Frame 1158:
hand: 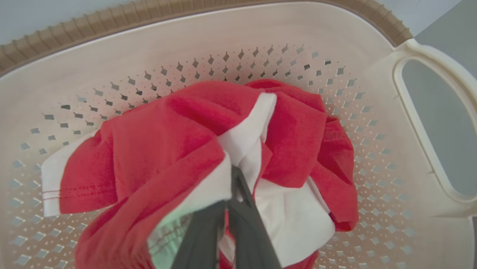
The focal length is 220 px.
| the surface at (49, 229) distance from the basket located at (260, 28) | 19.9 cm |
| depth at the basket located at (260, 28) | 13.8 cm |
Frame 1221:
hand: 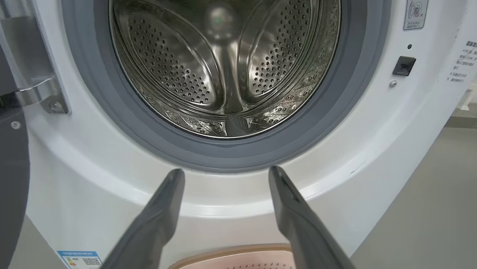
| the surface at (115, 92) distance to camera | 21.2 cm |
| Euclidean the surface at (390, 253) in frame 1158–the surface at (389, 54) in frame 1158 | 13.5 cm |
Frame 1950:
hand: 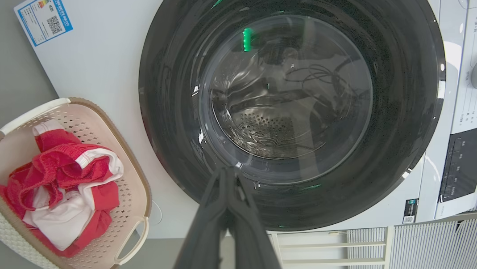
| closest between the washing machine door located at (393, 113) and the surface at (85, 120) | the washing machine door located at (393, 113) |
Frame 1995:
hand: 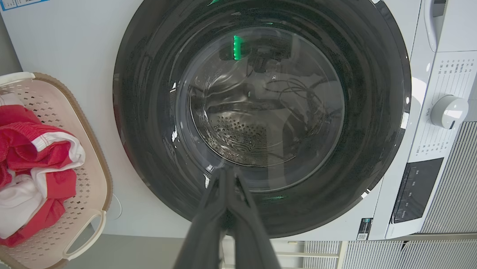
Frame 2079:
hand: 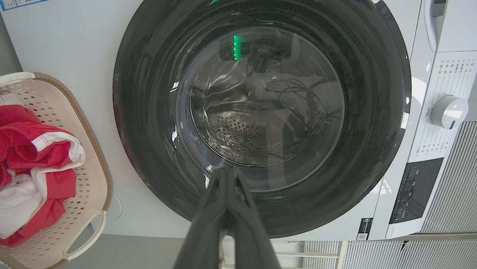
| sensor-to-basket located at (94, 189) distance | 42.8 cm |
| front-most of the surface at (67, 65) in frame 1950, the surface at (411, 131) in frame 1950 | the surface at (411, 131) in frame 1950 |
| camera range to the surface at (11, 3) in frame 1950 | 36.0 cm |
